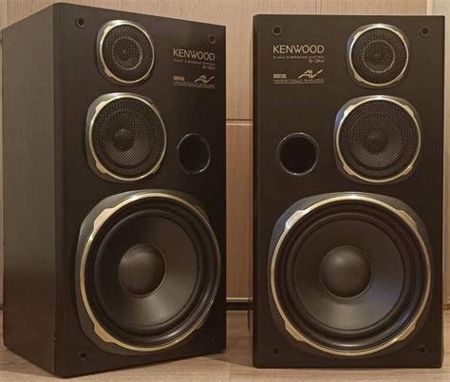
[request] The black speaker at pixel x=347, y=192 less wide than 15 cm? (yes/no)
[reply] No
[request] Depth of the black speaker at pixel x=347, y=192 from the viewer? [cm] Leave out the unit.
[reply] 173
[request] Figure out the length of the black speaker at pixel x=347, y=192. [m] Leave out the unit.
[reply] 0.47
